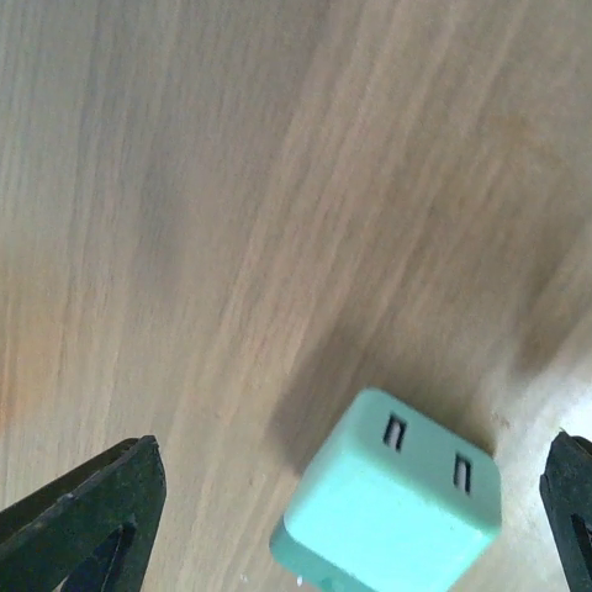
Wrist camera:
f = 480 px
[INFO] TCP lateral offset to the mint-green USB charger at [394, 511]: 0.8 cm to the right.
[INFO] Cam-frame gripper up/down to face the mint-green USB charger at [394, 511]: Down.
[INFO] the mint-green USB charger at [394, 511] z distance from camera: 10.2 cm.
